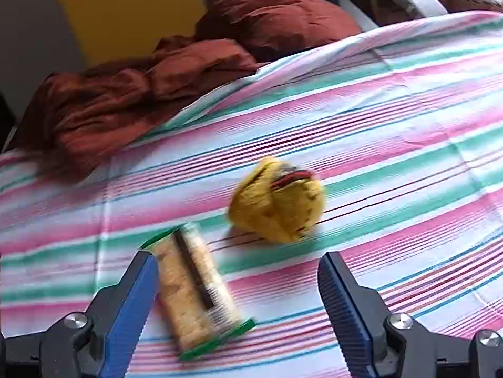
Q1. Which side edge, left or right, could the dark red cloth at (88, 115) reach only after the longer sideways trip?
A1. right

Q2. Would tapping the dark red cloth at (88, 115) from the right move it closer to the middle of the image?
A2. no

